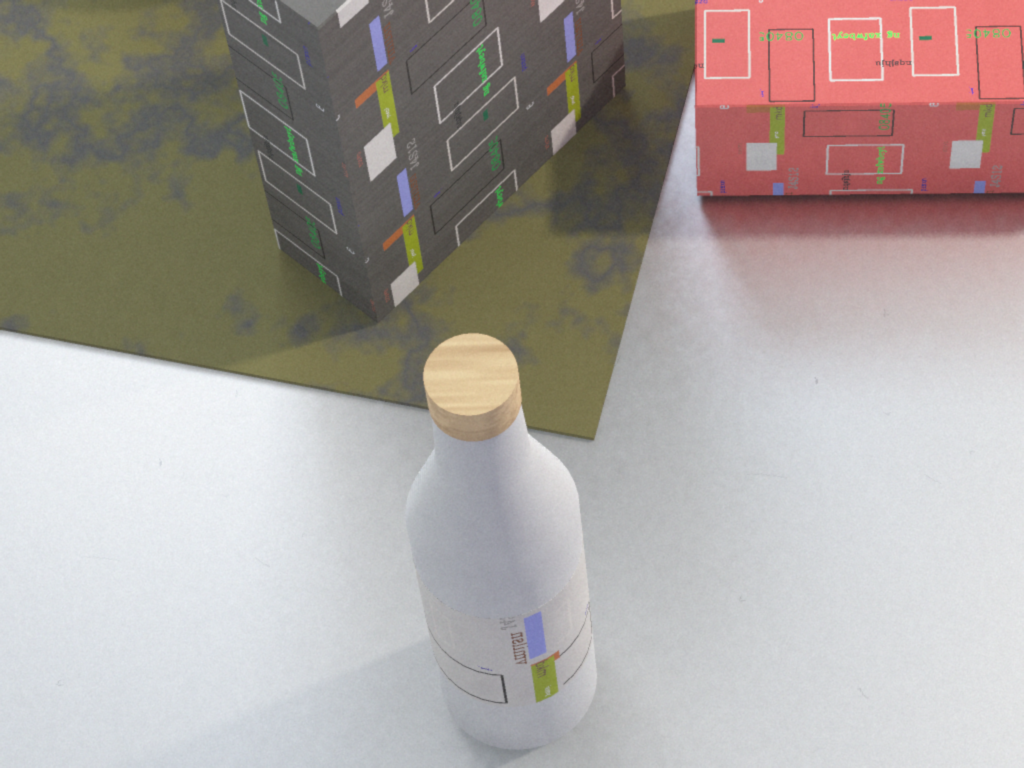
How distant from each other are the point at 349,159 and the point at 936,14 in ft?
0.834

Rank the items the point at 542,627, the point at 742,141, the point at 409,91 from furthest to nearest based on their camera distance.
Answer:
the point at 742,141
the point at 409,91
the point at 542,627

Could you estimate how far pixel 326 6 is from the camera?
1.047 meters

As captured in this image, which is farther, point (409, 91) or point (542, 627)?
point (409, 91)

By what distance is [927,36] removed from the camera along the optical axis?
3.902ft

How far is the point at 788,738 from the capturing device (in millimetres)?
1114

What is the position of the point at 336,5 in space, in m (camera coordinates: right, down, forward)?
(-0.062, -0.134, 1.047)

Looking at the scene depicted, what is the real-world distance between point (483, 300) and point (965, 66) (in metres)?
0.217

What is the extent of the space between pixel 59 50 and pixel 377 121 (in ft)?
0.786

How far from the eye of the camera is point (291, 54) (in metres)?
1.075

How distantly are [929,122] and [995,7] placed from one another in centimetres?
5.6

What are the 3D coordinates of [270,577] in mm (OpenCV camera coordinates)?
(-95, 76, 1163)

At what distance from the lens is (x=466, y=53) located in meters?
1.138

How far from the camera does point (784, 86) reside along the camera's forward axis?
46.52 inches

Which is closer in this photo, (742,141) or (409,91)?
(409,91)

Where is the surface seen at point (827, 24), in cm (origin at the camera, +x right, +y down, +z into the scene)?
(12.7, -14.5, 119.6)

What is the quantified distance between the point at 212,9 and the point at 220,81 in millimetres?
40

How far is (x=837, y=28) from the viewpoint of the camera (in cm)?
119.4

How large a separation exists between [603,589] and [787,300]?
5.91 inches

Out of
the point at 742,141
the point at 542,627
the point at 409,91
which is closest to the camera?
the point at 542,627

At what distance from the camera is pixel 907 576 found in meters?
1.144

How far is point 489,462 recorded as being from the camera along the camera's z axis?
3.133 ft

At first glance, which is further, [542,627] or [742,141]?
[742,141]
